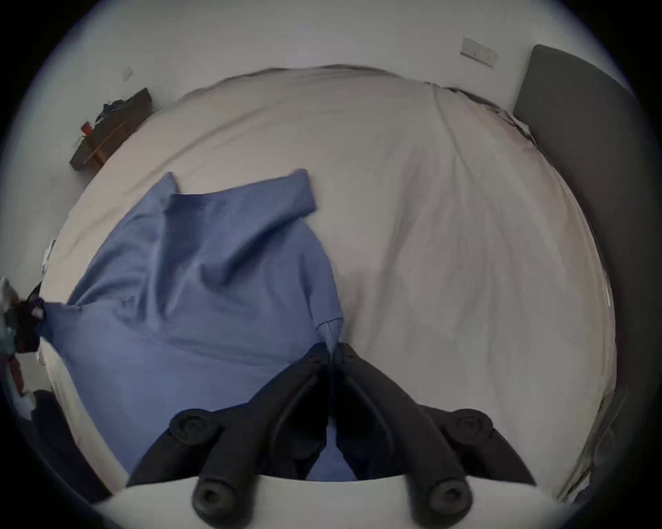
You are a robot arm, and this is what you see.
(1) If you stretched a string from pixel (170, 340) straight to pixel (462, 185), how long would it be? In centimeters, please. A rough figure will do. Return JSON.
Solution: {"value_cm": 38}
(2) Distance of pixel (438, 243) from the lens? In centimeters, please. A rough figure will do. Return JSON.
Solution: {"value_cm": 16}
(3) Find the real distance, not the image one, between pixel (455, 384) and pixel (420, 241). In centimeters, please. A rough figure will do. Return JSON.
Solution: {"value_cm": 12}
